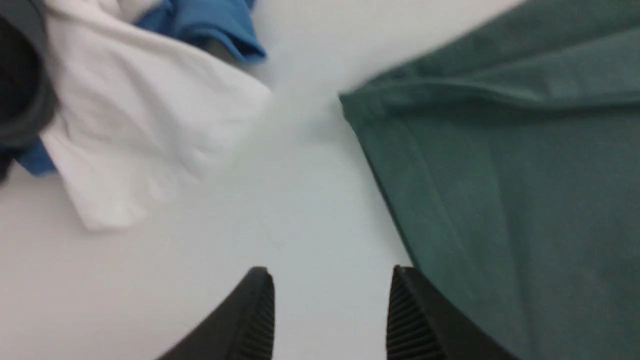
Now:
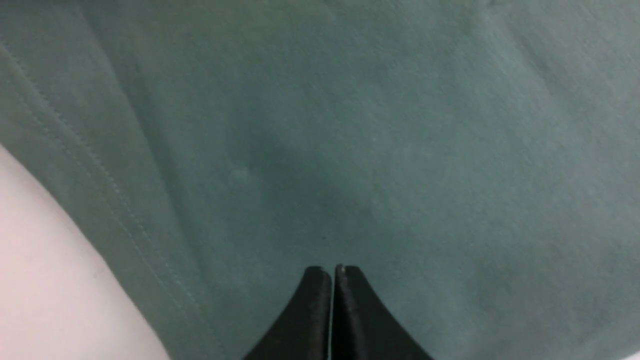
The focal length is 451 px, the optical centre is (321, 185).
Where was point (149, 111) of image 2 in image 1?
[511, 216]
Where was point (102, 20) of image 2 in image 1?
[486, 145]
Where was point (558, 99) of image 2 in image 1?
out of view
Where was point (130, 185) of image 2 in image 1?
[483, 271]
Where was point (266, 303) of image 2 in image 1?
out of view
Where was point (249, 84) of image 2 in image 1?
[606, 207]
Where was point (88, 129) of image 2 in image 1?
[458, 222]
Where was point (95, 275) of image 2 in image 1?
hidden
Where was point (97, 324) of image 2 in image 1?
out of view
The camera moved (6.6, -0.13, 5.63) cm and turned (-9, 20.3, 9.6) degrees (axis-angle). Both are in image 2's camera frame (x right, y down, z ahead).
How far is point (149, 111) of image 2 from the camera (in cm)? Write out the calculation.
Match in image 1: (511, 216)
Lens distortion: small
With the camera's turn undone = (511, 216) rotated by (9, -20.3, -9.6) degrees = (339, 128)
Shift in x = 339 − 149 = 190 px
Pixels from centre = 339 − 321 = 18 px
Depth = (focal length × move right − pixels from centre × move ahead) ÷ shift = (451 × 6.6 − 18 × 5.63) ÷ 190 = (2976.6 − 101.34) ÷ 190 = 2875.26 ÷ 190 = 15.1 cm
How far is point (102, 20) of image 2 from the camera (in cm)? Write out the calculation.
Match in image 1: (486, 145)
Lens distortion: small
With the camera's turn undone = (486, 145) rotated by (9, -20.3, -9.6) degrees = (308, 63)
Shift in x = 308 − 102 = 206 px
Pixels from centre = 308 − 321 = -13 px
Depth = (focal length × move right − pixels from centre × move ahead) ÷ shift = (451 × 6.6 − (-13) × 5.63) ÷ 206 = (2976.6 − (-73.19)) ÷ 206 = 3049.79 ÷ 206 = 14.8 cm
